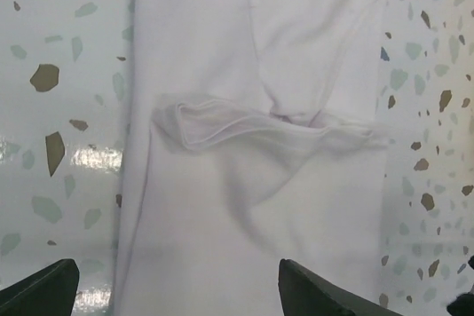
**Question:** How far laterally do the gripper fingers have to travel to be aligned with the cloth near (280,55)? Reply in plain English.
**Answer:** Maybe 75 mm right.

**Question:** how far do I still have to push forward to be even with the cloth near (280,55)
Reply in plain English.
**Answer:** About 186 mm along the axis.

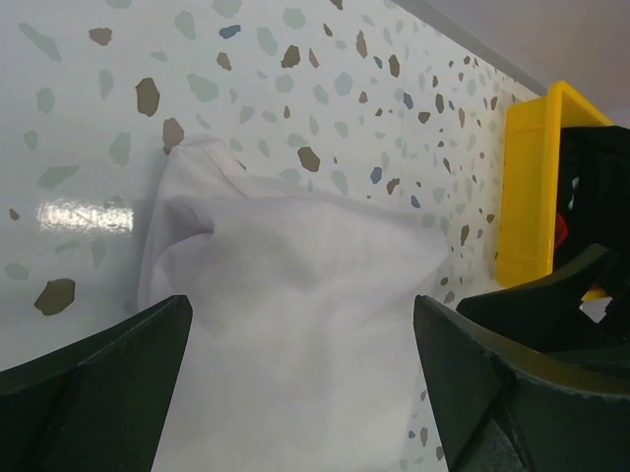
**Question:** how far do I still have to push forward to be even with the cloth near (300,366)
Reply in plain English.
**Answer:** About 21 mm along the axis.

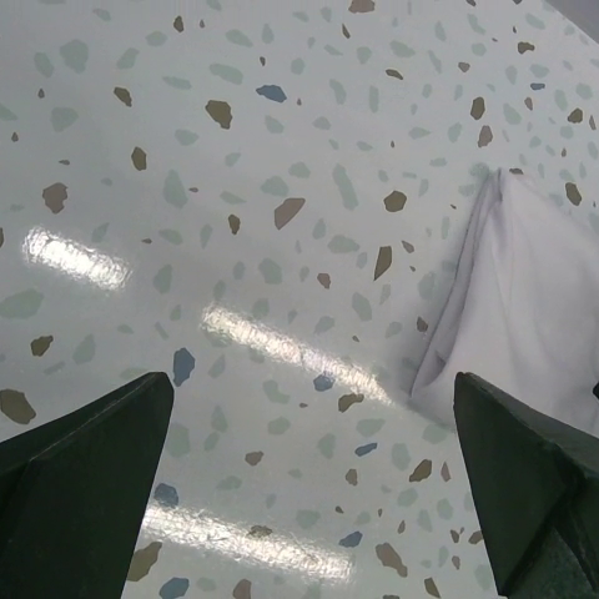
**Question:** how far do I still have to push forward to be even with the cloth near (552,312)
Reply in plain English.
**Answer:** About 173 mm along the axis.

